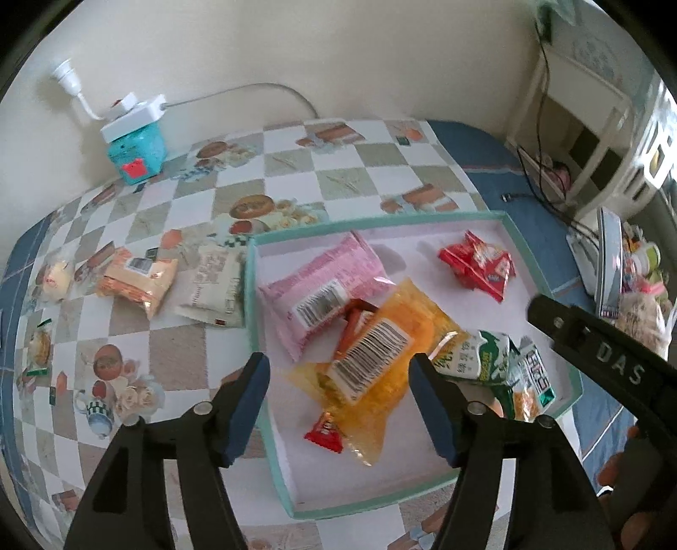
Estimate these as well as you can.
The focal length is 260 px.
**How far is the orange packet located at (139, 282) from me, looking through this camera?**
196 millimeters

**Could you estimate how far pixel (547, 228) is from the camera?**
301 millimeters

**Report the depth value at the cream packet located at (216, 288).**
211 millimeters

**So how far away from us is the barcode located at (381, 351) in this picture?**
140 millimeters

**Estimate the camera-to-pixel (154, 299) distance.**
206 millimeters

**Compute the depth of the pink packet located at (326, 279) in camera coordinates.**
194 millimeters

